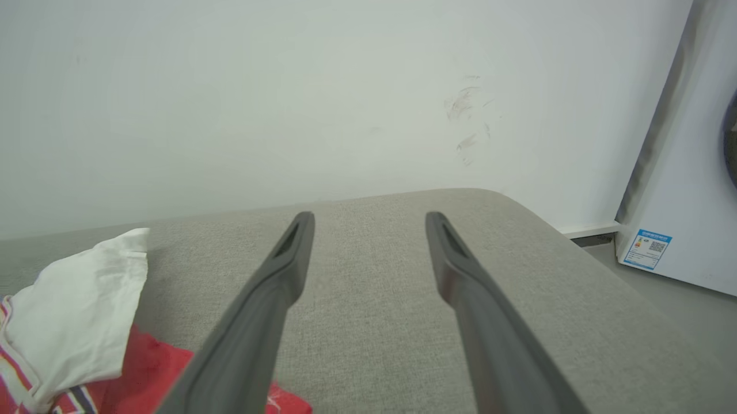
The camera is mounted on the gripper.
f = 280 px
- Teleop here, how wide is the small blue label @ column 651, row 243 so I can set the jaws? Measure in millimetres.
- 78 millimetres
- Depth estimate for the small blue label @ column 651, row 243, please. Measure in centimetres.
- 70 centimetres
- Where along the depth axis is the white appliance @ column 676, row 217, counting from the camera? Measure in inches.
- 25 inches
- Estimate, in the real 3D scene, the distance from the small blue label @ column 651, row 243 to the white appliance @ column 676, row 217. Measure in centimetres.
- 9 centimetres
